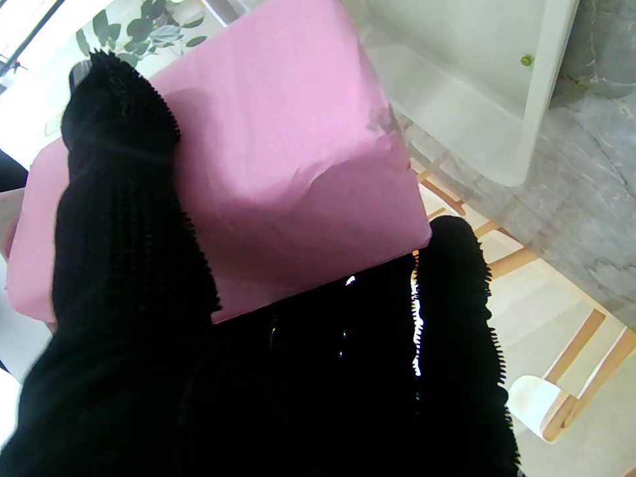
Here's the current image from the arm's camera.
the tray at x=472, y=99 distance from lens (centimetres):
27
